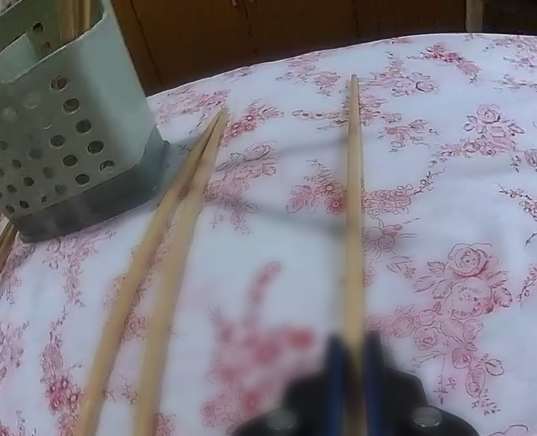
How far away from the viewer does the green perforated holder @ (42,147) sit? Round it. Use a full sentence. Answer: From the lens, the green perforated holder @ (42,147) is about 0.18 m away.
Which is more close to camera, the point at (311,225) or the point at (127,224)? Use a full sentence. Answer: In the depth comparison of the point at (311,225) and the point at (127,224), the closer one is the point at (311,225).
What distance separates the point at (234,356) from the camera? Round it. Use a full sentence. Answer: The point at (234,356) has a depth from the camera of 0.13 m.
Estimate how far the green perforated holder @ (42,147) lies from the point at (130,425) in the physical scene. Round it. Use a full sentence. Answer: The distance of the point at (130,425) from the green perforated holder @ (42,147) is about 0.15 m.
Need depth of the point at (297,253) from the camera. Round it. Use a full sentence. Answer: From the viewpoint of this photo, the point at (297,253) is 0.16 m away.
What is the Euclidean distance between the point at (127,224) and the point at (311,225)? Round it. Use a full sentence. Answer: The distance from the point at (127,224) to the point at (311,225) is 0.11 m.
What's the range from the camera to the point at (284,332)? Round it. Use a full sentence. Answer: In this image, the depth of the point at (284,332) is roughly 0.14 m.
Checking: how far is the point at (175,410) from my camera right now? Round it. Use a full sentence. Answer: The camera is separated from the point at (175,410) by 0.13 m.
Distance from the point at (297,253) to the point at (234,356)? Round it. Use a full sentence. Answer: The distance from the point at (234,356) to the point at (297,253) is 0.05 m.
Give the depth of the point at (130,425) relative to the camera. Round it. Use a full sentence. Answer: Looking through the camera, the point at (130,425) is about 0.13 m away.
